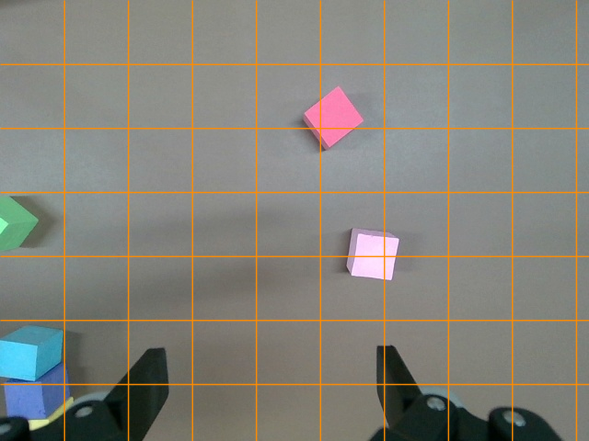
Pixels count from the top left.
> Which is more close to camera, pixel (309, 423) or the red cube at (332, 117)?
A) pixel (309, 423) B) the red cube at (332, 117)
B)
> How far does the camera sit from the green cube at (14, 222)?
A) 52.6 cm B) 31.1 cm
A)
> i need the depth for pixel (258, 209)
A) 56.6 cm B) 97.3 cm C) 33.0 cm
A)
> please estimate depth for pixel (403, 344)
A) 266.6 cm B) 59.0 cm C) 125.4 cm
B)
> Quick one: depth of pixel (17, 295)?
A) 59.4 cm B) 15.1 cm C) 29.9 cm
A)
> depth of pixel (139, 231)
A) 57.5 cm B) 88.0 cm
A)
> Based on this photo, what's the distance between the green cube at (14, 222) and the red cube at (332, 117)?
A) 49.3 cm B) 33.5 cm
A)
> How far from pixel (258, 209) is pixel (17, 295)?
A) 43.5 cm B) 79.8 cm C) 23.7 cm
A)
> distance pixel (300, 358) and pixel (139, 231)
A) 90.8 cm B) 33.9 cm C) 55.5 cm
B)
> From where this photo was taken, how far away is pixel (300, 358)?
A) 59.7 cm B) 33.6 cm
A)
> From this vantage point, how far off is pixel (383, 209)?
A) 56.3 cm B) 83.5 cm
A)
